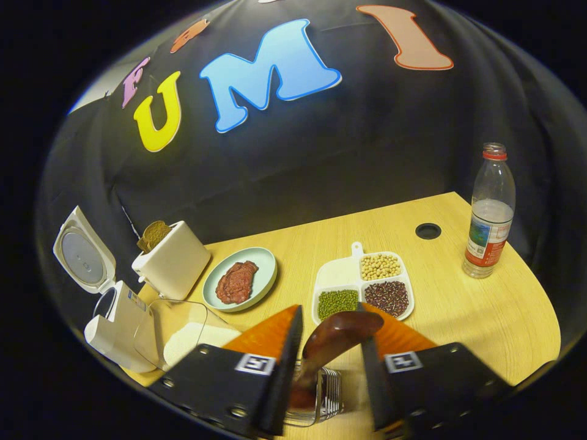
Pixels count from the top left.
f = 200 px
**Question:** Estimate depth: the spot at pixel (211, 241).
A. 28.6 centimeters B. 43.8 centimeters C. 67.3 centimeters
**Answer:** C.

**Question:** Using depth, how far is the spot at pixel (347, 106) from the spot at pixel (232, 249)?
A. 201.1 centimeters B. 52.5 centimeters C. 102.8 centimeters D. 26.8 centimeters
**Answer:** B.

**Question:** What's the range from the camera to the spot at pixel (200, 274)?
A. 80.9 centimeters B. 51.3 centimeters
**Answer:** B.

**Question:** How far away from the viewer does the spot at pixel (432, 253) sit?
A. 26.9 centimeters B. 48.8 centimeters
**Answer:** A.

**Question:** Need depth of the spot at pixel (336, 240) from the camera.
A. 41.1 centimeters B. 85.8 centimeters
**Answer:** A.

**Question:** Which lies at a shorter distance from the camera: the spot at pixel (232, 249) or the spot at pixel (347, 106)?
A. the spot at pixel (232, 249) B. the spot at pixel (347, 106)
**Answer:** B.

